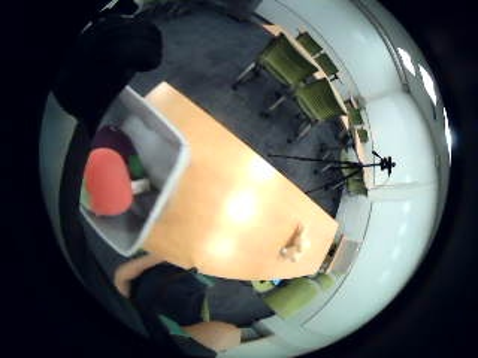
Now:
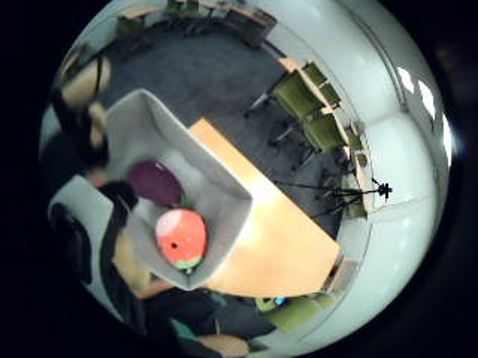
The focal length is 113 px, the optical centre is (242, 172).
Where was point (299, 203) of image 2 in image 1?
[293, 175]
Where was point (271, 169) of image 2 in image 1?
[264, 142]
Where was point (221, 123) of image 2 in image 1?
[209, 96]
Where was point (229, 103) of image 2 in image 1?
[216, 76]
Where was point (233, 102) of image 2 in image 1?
[221, 75]
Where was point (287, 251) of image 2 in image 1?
[283, 217]
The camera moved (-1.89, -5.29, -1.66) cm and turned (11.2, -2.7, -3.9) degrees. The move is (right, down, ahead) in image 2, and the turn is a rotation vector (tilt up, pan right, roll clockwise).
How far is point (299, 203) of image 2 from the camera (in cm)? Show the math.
Same point in image 1: (293, 175)
Lens distortion: too large to triangulate
Depth: about 129.5 cm
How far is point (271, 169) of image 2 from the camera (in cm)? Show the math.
Same point in image 1: (264, 142)
Lens distortion: small
With the camera's turn undone = (264, 142) rotated by (-11.2, 2.7, 3.9) degrees = (270, 166)
Shift in y = 166 - 169 = -3 px, too small to triangulate
Depth: about 126.2 cm
